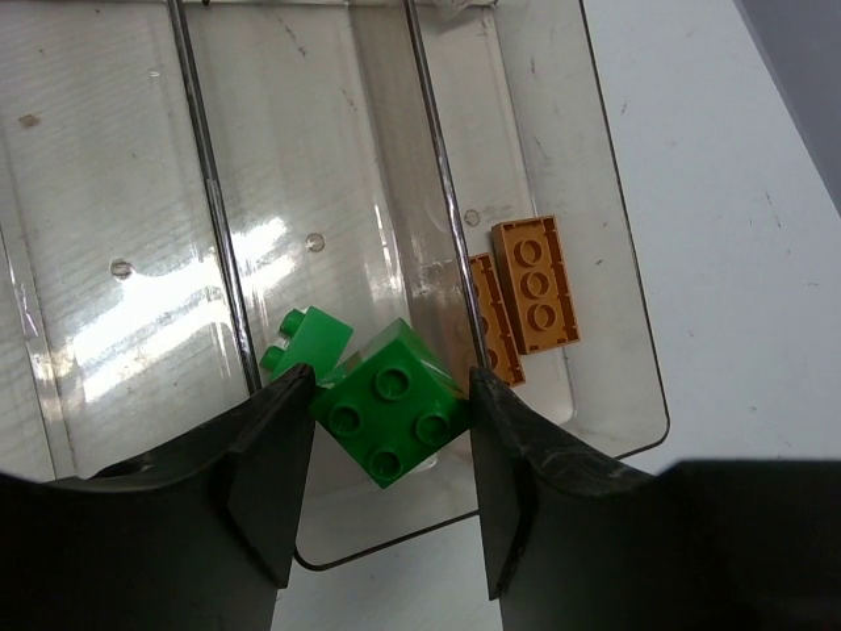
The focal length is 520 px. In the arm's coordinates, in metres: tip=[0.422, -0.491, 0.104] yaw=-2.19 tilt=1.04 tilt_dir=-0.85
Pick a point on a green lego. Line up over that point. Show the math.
Green lego: pixel (389, 404)
Spot straight below the gripper: (392, 378)
Error right in the picture: about -0.004 m
Error up in the picture: about -0.007 m
Picture right, in the arm's axes = (cos(yaw), sin(yaw)) = (cos(-2.19), sin(-2.19)) = (-0.580, -0.814)
Picture up, in the arm's axes = (-sin(yaw), cos(yaw)) = (0.814, -0.580)
Move = error right * picture right + error up * picture up = -0.004 * (-0.580, -0.814) + (-0.007) * (0.814, -0.580) = (-0.003, 0.007) m
Target = tip + move = (0.422, -0.491) + (-0.003, 0.007) = (0.419, -0.484) m
Length of the move = sqrt((-0.003)^2 + 0.007^2) = 0.008 m
Lined up to begin with (within 0.02 m)? 0.008 < 0.02, so yes
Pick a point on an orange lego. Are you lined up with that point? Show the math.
Orange lego: pixel (503, 358)
Spot straight below the gripper: (392, 378)
Error right in the picture: about 0.082 m
Error up in the picture: about 0.011 m
Picture right, in the arm's axes = (cos(yaw), sin(yaw)) = (cos(-2.19), sin(-2.19)) = (-0.580, -0.814)
Picture up, in the arm's axes = (-sin(yaw), cos(yaw)) = (0.814, -0.580)
Move = error right * picture right + error up * picture up = 0.082 * (-0.580, -0.814) + 0.011 * (0.814, -0.580) = (-0.039, -0.073) m
Target = tip + move = (0.422, -0.491) + (-0.039, -0.073) = (0.383, -0.564) m
Length of the move = sqrt((-0.039)^2 + (-0.073)^2) = 0.083 m
Lined up (within 0.02 m)? 0.083 >= 0.02, so no
